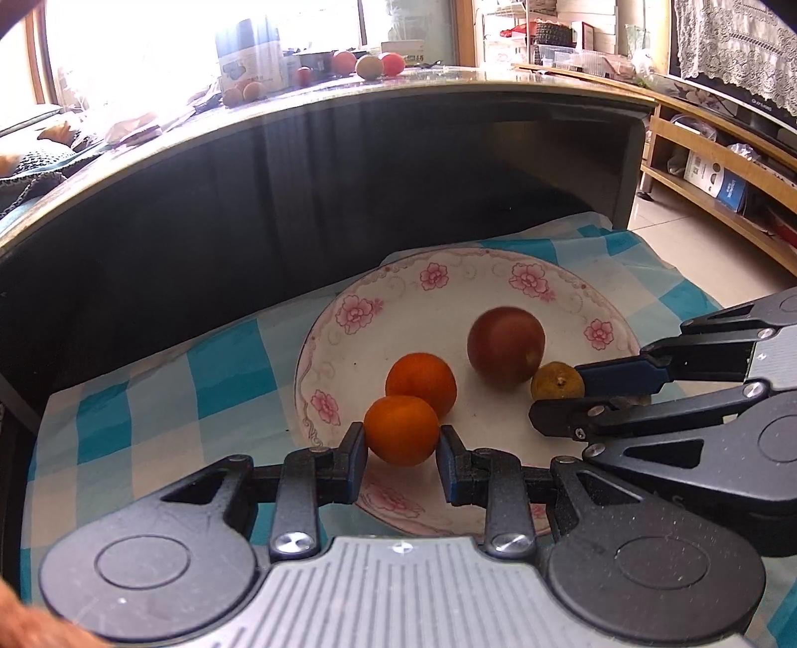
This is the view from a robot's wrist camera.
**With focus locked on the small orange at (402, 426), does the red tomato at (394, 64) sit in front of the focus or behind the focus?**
behind the focus

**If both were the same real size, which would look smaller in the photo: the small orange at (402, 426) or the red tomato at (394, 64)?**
the red tomato

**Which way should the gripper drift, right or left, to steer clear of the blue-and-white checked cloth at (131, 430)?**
right

